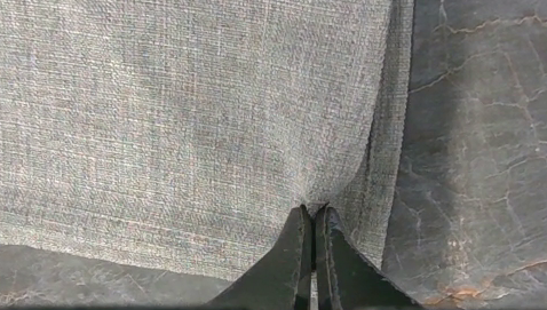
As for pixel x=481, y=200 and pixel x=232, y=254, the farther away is pixel x=232, y=254.
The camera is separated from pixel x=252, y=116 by sixteen centimetres.
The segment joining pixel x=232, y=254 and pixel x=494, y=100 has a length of ten centimetres.
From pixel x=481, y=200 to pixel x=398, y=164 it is three centimetres.
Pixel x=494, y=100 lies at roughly fourteen centimetres from the camera.
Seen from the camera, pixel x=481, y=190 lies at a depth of fifteen centimetres.
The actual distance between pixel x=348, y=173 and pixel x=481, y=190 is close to four centimetres.
